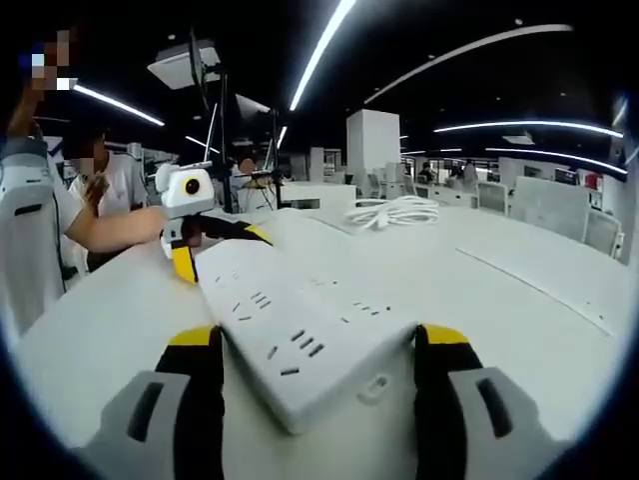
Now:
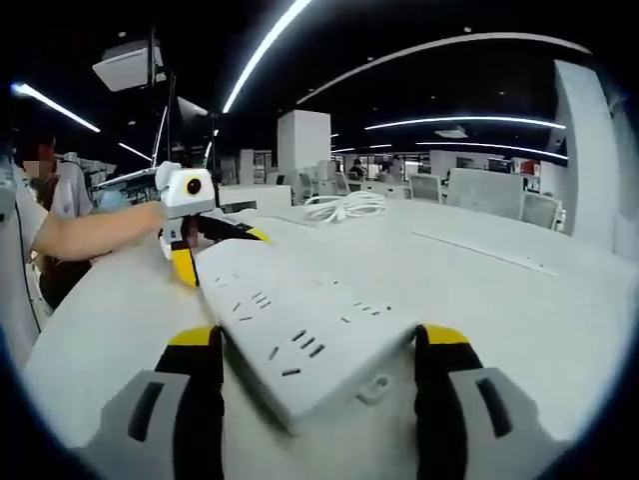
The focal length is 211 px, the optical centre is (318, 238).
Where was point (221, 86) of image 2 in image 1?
[285, 84]
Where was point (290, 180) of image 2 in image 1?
[358, 180]
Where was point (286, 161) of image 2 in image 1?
[355, 161]
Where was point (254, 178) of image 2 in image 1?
[324, 176]
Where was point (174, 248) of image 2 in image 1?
moved
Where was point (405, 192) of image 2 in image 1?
[472, 200]
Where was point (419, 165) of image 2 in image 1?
[489, 172]
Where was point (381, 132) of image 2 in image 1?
[451, 135]
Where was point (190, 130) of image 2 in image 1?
[253, 126]
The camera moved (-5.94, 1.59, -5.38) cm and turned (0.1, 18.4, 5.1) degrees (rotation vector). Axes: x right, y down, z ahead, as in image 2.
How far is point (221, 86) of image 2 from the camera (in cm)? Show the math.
Match in image 1: (285, 84)
Lens distortion: too large to triangulate
Depth by eye ≈ 286.4 cm
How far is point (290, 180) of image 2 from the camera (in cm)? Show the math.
Match in image 1: (358, 180)
Lens distortion: small
With the camera's turn undone = (358, 180) rotated by (-0.1, -18.4, -5.1) degrees = (284, 180)
Shift in x = 284 - 290 = -6 px, too small to triangulate
Depth by eye ≈ 418.6 cm
